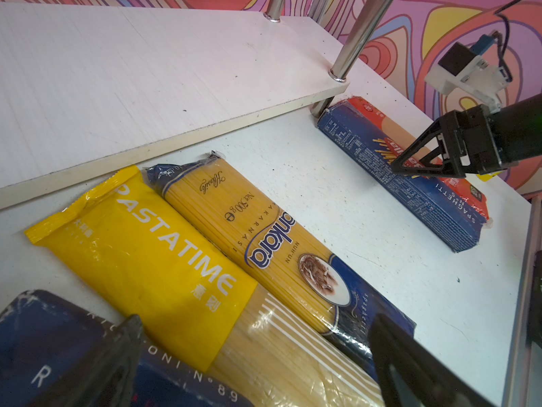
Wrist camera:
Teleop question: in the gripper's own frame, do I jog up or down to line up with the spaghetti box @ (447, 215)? Down.
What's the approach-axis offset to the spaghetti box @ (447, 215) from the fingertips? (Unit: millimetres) 206 mm.
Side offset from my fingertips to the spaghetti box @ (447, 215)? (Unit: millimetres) 270 mm right.
